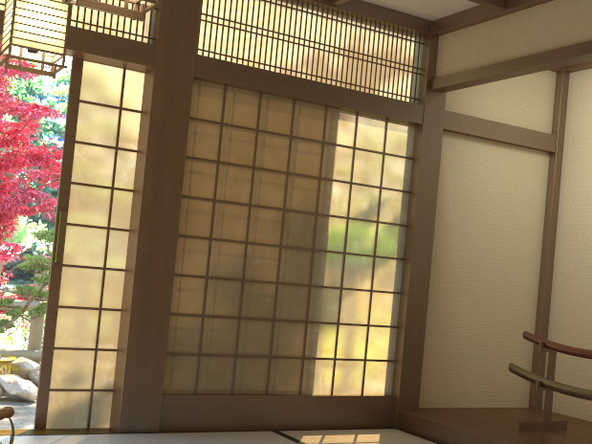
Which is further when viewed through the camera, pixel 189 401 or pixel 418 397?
pixel 418 397

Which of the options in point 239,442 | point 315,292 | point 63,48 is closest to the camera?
point 63,48

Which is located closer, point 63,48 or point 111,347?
point 63,48

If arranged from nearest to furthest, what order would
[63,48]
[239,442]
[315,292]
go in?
[63,48], [239,442], [315,292]

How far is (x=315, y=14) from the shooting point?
589cm

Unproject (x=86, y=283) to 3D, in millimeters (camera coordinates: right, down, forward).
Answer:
(-1279, 378, 5247)

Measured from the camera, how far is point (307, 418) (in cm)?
579

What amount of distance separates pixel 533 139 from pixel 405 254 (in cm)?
150

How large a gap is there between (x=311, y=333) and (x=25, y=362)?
269cm

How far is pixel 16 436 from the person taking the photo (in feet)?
15.7

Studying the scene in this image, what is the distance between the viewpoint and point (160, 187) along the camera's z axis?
5258mm

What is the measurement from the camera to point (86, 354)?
17.2ft

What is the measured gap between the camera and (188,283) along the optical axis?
5.44 metres

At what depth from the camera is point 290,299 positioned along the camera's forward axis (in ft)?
19.0

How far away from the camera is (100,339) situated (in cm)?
529

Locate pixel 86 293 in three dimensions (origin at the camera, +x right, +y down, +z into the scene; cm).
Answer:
(-128, 44, 525)

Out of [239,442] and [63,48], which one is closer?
[63,48]

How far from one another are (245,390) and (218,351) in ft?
1.10

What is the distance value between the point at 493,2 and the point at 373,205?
1613 mm

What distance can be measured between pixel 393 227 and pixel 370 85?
40.8 inches

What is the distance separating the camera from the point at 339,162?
598 centimetres

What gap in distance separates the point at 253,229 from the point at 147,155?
0.88m

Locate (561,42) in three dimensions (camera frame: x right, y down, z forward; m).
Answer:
(1.63, -1.10, 5.15)
